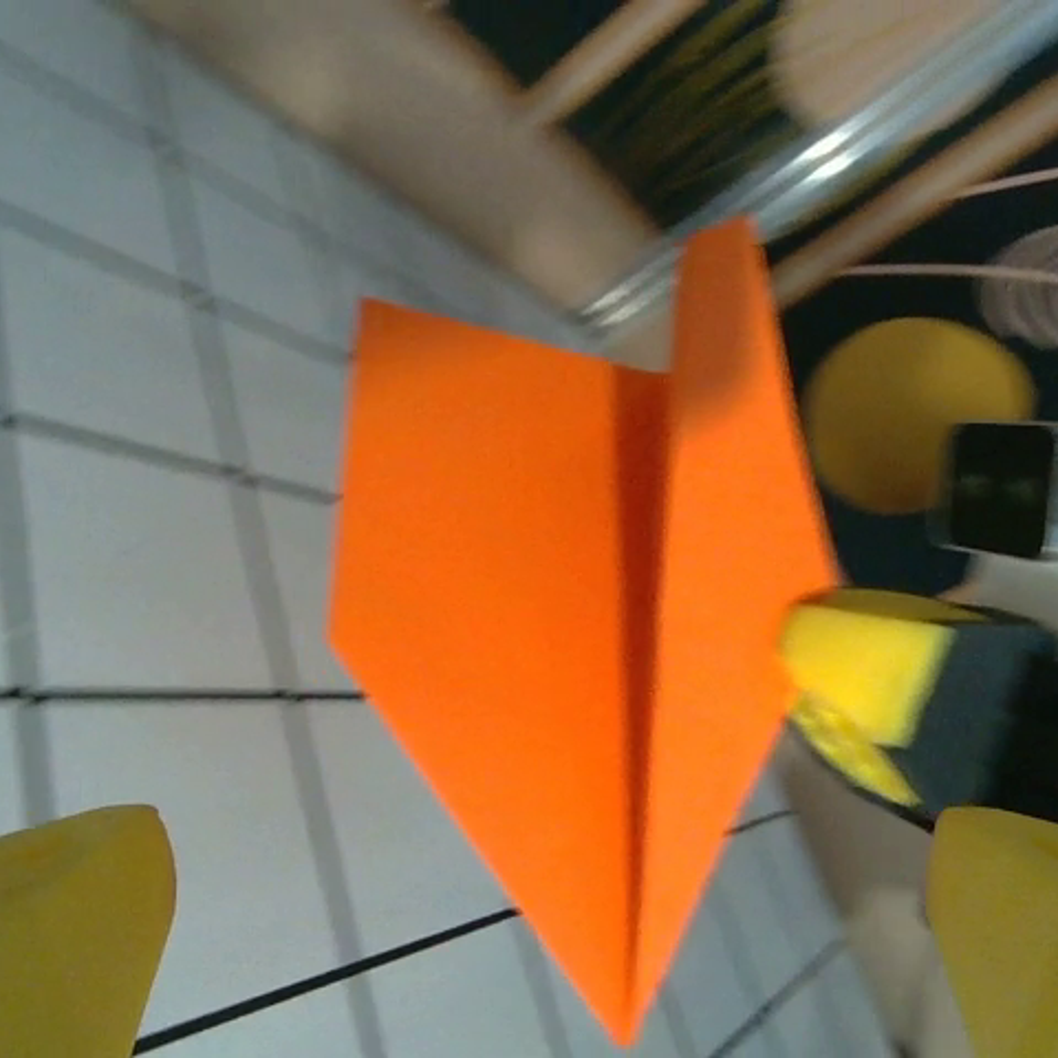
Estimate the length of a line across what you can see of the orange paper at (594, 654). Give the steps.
Physical size ≈ 16.8 cm
Opposite edges: (526, 343), (665, 974)
Apparent size = √((665 − 526)² + (974 − 343)²) = 646 px
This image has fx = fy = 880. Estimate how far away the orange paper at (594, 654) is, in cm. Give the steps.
Distance = focal length × physical size ÷ apparent size = 880 × 16.8 ÷ 646 = 22.9 cm
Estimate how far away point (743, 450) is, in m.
0.212
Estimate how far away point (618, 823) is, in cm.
22.3
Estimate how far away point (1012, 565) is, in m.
0.270
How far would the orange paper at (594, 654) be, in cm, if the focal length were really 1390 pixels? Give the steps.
Distance = focal length × physical size ÷ apparent size = 1390 × 16.8 ÷ 646 = 36.1 cm
